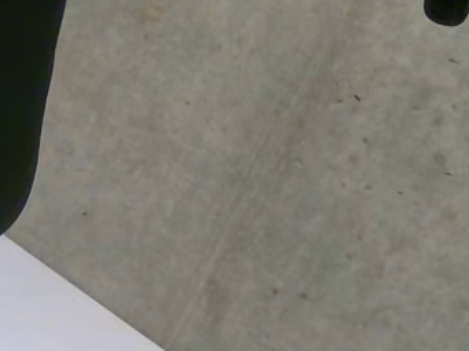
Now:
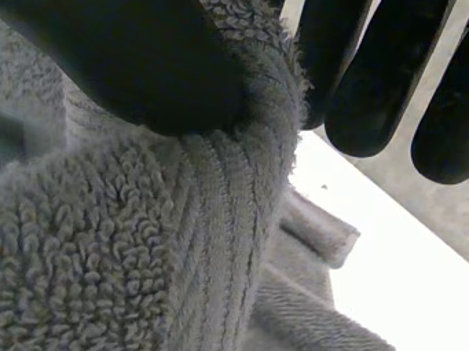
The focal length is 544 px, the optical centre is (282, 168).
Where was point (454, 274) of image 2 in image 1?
out of view
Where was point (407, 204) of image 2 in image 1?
out of view
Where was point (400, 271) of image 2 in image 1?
out of view
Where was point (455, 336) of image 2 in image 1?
out of view
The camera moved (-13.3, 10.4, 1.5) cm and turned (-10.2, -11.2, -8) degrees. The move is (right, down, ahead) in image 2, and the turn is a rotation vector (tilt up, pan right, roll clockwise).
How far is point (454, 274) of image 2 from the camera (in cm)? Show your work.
Same point in image 1: out of view, so can't triangulate
Depth ~ 67.1 cm
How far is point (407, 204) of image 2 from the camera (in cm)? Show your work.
Same point in image 1: out of view, so can't triangulate
Depth ~ 75.1 cm
